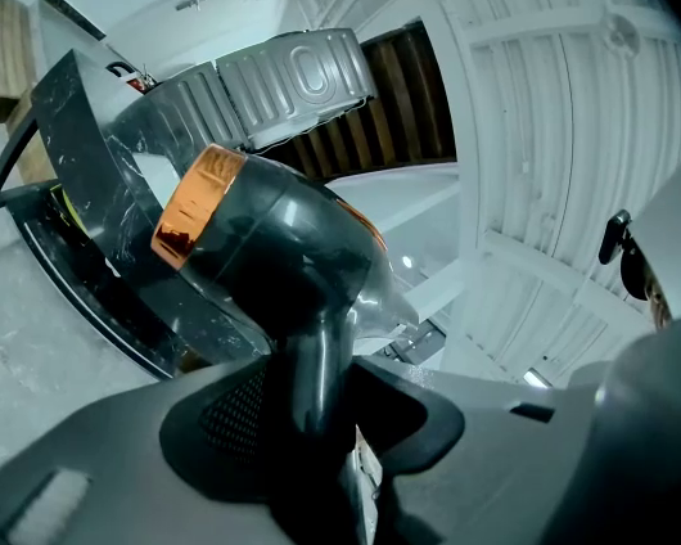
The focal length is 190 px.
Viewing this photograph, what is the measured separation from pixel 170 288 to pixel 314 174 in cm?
260.0

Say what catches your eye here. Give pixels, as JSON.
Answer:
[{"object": "orange band", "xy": [190, 210]}, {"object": "handle", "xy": [314, 377]}]

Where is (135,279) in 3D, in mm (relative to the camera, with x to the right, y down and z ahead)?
(-442, 21, 287)

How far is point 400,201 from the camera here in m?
1.57

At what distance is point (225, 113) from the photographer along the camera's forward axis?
0.71 metres

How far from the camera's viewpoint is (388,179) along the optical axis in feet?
7.04

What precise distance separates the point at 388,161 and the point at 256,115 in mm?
1536

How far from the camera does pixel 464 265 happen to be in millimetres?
1986

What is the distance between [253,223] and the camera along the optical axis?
0.08 meters

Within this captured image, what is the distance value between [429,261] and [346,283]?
640.1 centimetres

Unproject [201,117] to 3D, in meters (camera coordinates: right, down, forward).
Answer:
(-0.684, -0.792, 0.660)

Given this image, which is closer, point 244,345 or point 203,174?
point 203,174

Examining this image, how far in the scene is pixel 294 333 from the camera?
9.8 cm

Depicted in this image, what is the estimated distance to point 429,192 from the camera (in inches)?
60.98

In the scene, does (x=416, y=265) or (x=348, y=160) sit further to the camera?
(x=416, y=265)

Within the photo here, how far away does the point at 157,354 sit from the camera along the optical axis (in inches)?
22.30

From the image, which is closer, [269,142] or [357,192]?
[269,142]

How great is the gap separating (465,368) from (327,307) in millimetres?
4300
